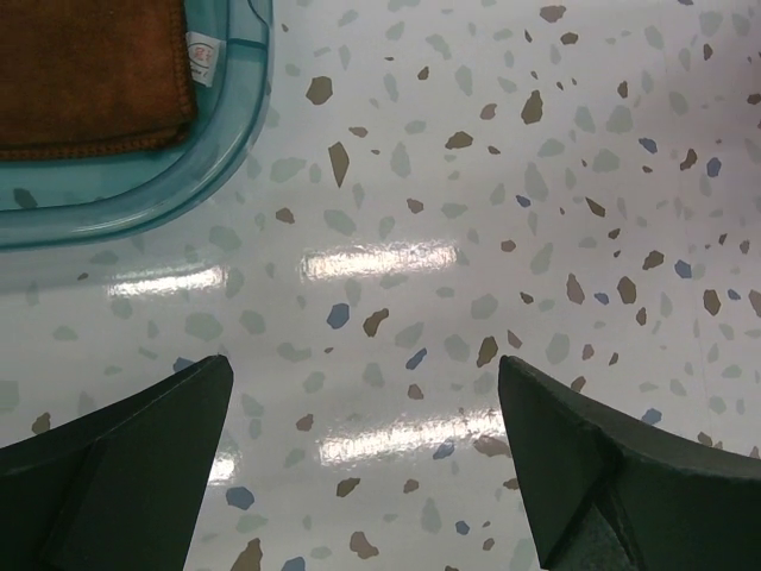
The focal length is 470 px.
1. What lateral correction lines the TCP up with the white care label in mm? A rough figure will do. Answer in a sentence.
To be in line with the white care label, the fingertips should slide 89 millimeters to the left.
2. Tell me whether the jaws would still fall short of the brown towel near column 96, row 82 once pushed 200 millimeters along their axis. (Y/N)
N
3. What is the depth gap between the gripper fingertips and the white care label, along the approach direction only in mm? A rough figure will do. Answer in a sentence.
The approach-axis offset between the TCP and the white care label is 181 millimeters.
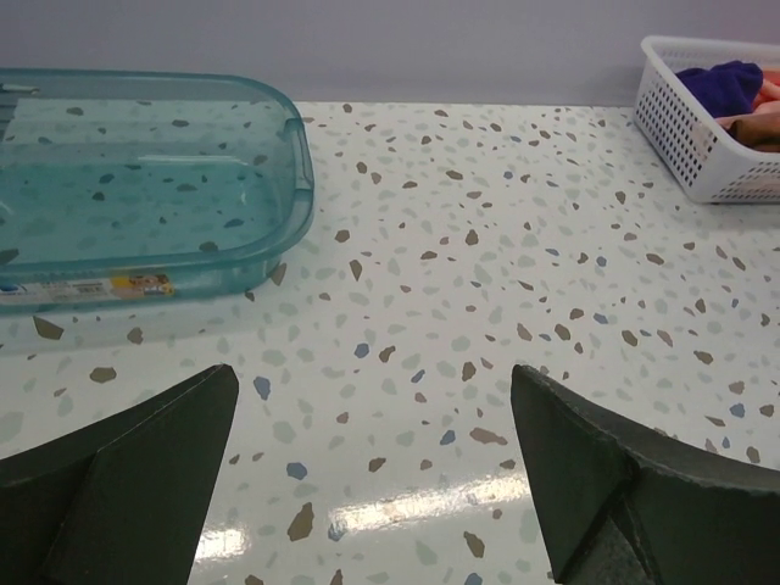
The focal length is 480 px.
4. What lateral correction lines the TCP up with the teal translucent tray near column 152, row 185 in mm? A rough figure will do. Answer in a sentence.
To be in line with the teal translucent tray, the fingertips should slide 245 millimeters to the left.
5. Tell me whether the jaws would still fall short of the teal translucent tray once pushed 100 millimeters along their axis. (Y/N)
Y
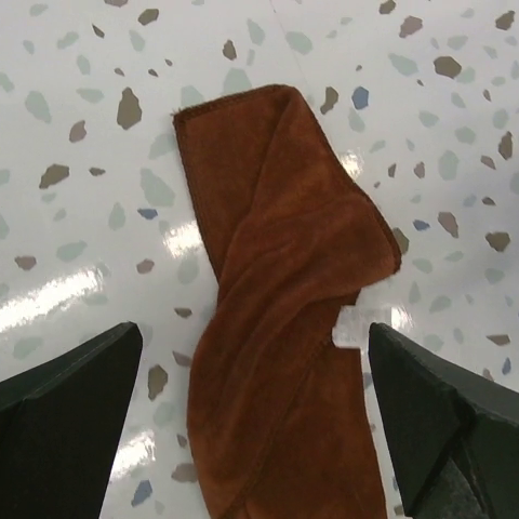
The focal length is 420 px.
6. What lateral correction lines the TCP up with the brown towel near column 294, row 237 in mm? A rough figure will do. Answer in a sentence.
To be in line with the brown towel, the fingertips should slide 19 millimeters to the right.
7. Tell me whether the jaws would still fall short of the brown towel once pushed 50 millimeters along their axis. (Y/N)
Y
